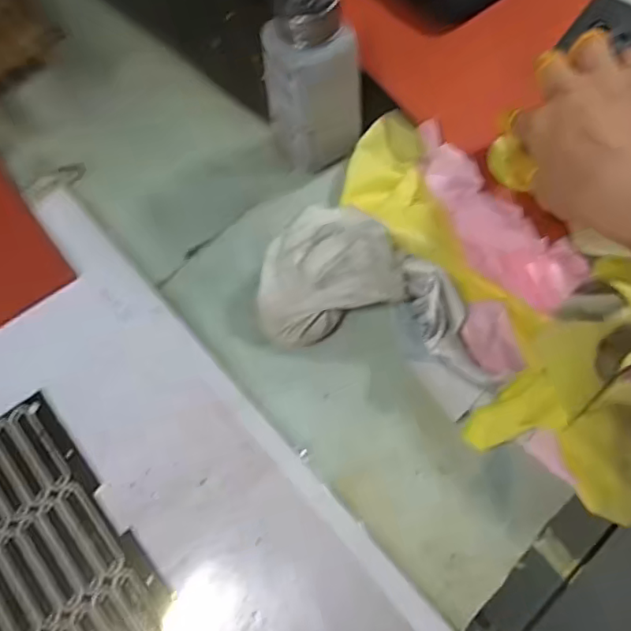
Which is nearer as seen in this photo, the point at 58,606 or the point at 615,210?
the point at 615,210

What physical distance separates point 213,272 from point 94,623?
0.748 feet

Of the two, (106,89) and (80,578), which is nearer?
(80,578)

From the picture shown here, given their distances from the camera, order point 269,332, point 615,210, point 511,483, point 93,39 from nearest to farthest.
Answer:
1. point 615,210
2. point 511,483
3. point 269,332
4. point 93,39

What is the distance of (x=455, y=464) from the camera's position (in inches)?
14.02

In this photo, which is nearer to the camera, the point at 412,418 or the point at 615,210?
the point at 615,210

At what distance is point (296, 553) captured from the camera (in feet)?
1.087

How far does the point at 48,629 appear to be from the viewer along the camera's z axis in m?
0.324

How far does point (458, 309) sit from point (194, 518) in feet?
0.668

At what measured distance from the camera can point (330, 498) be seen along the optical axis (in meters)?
0.342

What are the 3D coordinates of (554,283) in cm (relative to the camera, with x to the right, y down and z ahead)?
(15.4, -2.0, 36.0)

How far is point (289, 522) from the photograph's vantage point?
338mm

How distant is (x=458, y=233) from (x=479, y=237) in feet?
0.048

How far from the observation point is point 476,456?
1.169 ft

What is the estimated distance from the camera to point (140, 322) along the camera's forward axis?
1.309 ft

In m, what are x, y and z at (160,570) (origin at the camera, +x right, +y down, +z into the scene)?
(-0.088, 0.147, 0.332)

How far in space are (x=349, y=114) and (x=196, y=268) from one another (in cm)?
15.6

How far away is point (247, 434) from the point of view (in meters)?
0.360

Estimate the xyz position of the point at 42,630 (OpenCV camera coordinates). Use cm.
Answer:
(-15.1, 17.5, 32.4)

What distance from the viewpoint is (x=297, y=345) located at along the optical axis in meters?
0.382

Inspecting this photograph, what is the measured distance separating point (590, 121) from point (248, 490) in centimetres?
27.9

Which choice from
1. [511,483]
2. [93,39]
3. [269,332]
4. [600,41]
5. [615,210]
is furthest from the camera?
[93,39]

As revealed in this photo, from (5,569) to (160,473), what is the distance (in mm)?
99
